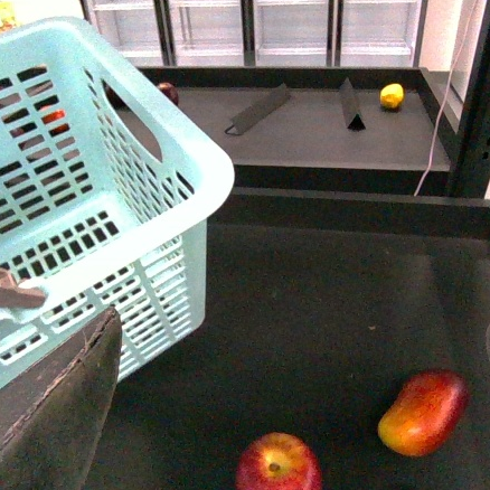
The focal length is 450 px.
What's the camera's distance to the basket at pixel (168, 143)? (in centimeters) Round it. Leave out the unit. 30
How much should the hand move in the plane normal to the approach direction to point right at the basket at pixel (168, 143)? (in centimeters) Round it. left by 7; down by 3
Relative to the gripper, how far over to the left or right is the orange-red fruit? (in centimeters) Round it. right by 15
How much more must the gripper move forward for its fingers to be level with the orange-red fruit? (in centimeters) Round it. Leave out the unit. 22
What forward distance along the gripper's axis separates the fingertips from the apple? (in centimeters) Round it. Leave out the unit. 17
